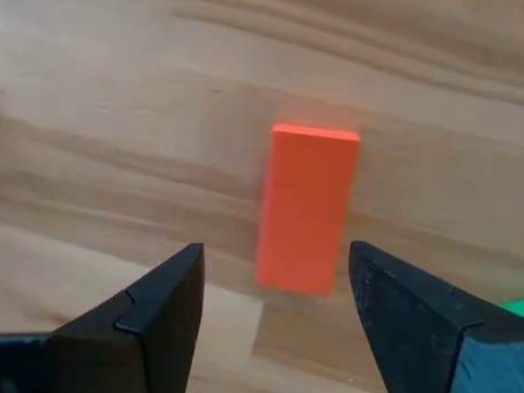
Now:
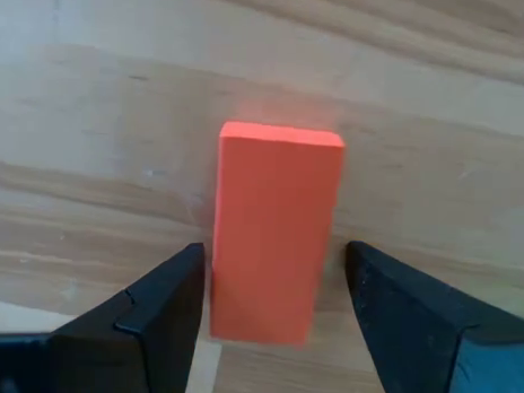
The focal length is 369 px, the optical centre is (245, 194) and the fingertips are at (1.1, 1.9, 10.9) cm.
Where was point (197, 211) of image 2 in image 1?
[252, 189]
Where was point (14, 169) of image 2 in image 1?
[123, 153]
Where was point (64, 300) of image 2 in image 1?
[150, 256]
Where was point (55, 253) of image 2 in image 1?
[146, 217]
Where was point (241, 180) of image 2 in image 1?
[285, 161]
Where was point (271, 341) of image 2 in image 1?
[304, 295]
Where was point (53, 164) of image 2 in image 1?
[151, 150]
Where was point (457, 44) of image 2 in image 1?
[452, 72]
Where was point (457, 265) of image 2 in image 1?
[454, 244]
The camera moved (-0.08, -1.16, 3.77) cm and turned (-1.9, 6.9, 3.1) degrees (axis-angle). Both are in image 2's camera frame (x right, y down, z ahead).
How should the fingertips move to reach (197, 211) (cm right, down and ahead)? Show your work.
Match in image 1: (252, 189)
Lens distortion: small
Corrected for the turn = (252, 189) rotated by (1.9, -6.9, -3.1) degrees = (207, 178)
Disparity in y = 178 − 211 = -33 px
Pixels from centre = 178 − 194 = -16 px
Depth = (focal length × move down − pixels from centre × move ahead) / disparity = (369 × (-1.16) − (-16) × 3.77) / (-33) = (-428.04 − (-60.32)) / (-33) = -367.72 / (-33) = 11.1 cm
Right of the camera = (x − centre x) × depth / focal length = (197 − 245) × 11.1 / 369 = -1.4 cm
Down from the camera = (y − centre y) × depth / focal length = (211 − 194) × 11.1 / 369 = 0.5 cm
From the fingertips = (right, down, depth) − fingertips = (-1.4, 0.5, 11.1) − (1.1, 1.9, 10.9) = (-2.5, -1.4, 0.2) cm
Would closing now pinch that exact spot? maybe
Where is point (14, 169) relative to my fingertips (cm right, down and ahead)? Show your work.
Match in image 1: (123, 153)
Lens distortion: small
Corrected for the turn = (123, 153) rotated by (1.9, -6.9, -3.1) degrees = (68, 146)
Disparity in x = 68 − 14 = 54 px
Pixels from centre = 68 − 245 = -177 px
Depth = (focal length × move right − pixels from centre × move ahead) / disparity = (369 × (-0.08) − (-177) × 3.77) / 54 = (-29.52 − (-667.29)) / 54 = 637.77 / 54 = 11.8 cm
Right of the camera = (x − centre x) × depth / focal length = (14 − 245) × 11.8 / 369 = -7.4 cm
Down from the camera = (y − centre y) × depth / focal length = (169 − 194) × 11.8 / 369 = -0.8 cm
From the fingertips = (right, down, depth) − fingertips = (-7.4, -0.8, 11.8) − (1.1, 1.9, 10.9) = (-8.5, -2.7, 0.9) cm
Would closing now pinch that exact spot? no
